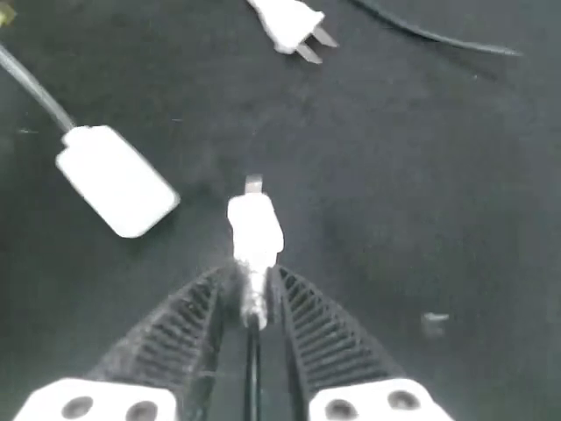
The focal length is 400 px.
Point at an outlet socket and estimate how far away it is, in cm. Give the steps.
Position in the image: (115, 179)
Edge pixels: (70, 131), (156, 223)
Size in pixels = √((156 - 70)² + (223 - 131)²) = 126 px
Real size ≈ 5.8 cm
Distance from the camera = focal length · real size / size in pixels = 400 · 5.8 / 126 = 18.4 cm
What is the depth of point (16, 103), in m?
0.187
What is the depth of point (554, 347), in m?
0.228
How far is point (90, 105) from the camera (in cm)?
19.1
